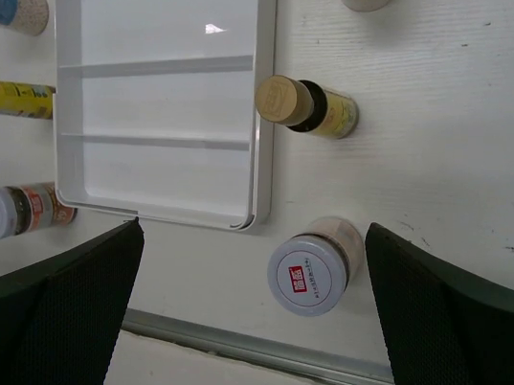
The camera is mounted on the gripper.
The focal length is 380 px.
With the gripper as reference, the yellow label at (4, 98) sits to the left.
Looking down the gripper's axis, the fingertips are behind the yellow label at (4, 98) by 26.4 centimetres.
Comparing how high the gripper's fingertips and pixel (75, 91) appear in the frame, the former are lower.
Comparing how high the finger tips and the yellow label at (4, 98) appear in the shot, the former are lower.
